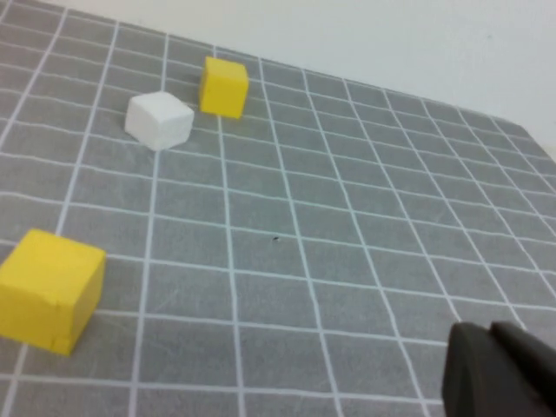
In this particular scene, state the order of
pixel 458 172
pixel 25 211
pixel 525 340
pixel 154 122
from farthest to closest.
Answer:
pixel 458 172, pixel 154 122, pixel 25 211, pixel 525 340

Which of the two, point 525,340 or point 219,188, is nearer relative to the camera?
point 525,340

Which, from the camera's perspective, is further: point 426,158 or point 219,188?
point 426,158

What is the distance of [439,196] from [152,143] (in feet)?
0.778

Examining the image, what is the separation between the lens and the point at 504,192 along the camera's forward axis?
0.484 m

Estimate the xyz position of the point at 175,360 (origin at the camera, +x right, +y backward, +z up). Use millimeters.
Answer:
(-47, -246, -65)

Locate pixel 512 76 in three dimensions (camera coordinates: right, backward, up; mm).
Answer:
(268, -603, 163)

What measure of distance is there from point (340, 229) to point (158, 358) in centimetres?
16.6

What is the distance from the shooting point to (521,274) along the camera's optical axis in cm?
38.7

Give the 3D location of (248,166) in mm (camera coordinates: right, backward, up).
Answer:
(-20, -394, 40)

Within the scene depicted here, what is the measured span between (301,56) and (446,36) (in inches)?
6.17

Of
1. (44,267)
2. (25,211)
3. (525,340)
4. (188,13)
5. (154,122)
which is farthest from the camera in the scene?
(188,13)

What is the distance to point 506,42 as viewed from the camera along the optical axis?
0.577 metres

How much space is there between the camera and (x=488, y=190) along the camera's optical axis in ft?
1.568

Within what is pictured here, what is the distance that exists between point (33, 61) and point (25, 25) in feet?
0.221

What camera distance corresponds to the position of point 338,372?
268mm

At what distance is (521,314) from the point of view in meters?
0.350

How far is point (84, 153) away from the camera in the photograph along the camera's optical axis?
0.348 metres

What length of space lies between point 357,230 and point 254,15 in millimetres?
284

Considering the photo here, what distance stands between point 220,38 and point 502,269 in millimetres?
355

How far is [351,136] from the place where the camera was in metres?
0.483

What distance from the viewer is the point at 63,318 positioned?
0.217 meters

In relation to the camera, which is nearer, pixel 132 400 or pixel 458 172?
pixel 132 400
